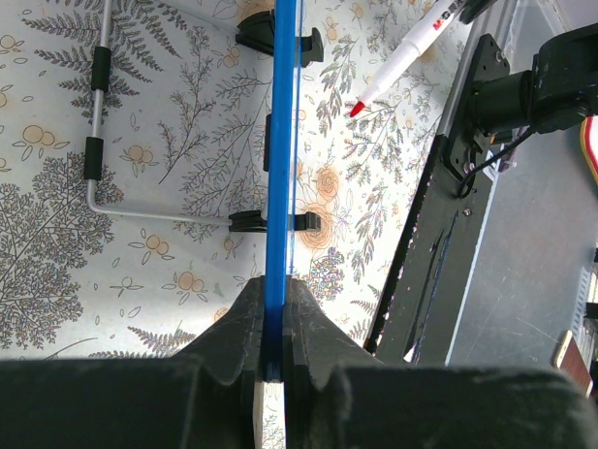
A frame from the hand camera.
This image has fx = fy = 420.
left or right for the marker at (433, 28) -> right
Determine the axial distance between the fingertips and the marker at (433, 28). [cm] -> approximately 8.6 centimeters
